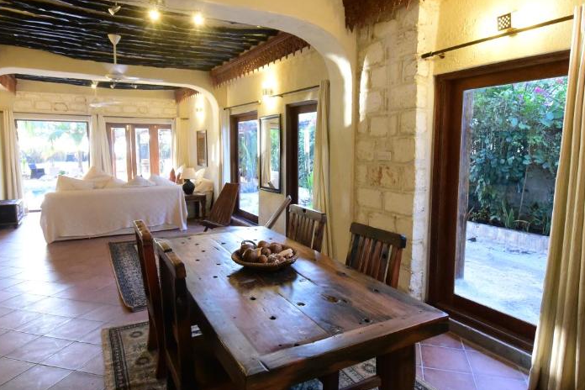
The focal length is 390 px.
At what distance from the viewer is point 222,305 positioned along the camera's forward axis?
156cm

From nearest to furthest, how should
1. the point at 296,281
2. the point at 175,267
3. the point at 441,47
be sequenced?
the point at 175,267
the point at 296,281
the point at 441,47

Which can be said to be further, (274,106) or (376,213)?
(274,106)

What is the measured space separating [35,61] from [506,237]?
5992 mm

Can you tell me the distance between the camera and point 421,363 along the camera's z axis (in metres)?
2.42

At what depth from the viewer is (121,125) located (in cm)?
927

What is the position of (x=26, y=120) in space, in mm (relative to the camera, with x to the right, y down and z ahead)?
(-5728, -1609, 8405)

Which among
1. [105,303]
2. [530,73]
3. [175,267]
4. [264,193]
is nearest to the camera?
[175,267]

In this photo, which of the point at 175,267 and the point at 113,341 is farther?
the point at 113,341

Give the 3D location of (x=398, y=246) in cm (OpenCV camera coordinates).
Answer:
(52, 25, 188)

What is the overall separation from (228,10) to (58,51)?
3670 mm

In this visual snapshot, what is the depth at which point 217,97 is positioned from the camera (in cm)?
666

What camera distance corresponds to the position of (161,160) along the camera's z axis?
32.2 feet

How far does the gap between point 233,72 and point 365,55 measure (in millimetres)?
3109

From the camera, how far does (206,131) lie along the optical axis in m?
7.76

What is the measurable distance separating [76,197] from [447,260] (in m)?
4.85

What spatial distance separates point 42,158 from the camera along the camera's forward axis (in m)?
9.12

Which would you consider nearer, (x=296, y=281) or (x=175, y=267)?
(x=175, y=267)

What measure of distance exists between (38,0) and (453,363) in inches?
173

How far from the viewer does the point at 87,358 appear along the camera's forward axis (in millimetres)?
2465

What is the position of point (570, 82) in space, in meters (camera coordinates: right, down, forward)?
(1.37, -0.55, 1.88)

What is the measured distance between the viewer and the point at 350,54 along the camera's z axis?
3239mm

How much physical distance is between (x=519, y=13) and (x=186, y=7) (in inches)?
85.9
